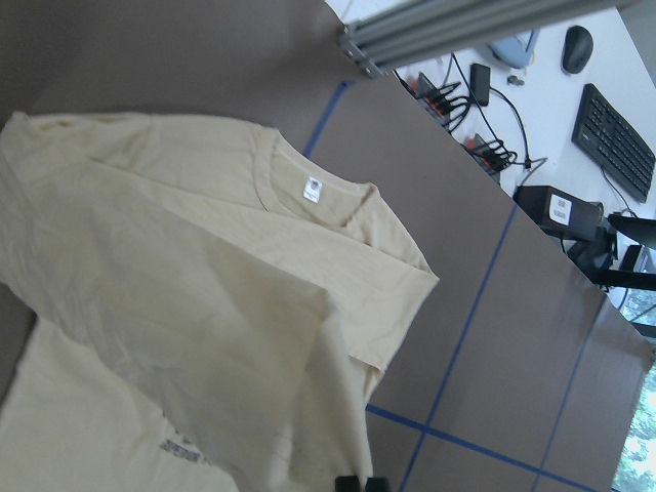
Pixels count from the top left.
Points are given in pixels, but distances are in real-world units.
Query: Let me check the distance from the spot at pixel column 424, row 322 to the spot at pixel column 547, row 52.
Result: 26.9 inches
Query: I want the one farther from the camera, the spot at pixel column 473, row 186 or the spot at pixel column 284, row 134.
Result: the spot at pixel column 473, row 186
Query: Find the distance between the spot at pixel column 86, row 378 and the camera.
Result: 17.0 inches
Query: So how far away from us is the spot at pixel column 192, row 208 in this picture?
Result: 18.4 inches
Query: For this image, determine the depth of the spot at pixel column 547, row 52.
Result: 39.7 inches
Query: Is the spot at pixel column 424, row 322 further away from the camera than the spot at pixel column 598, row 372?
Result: no
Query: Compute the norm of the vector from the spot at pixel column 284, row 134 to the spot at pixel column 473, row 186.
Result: 13.6 inches
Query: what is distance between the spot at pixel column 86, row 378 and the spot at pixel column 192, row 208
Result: 7.2 inches
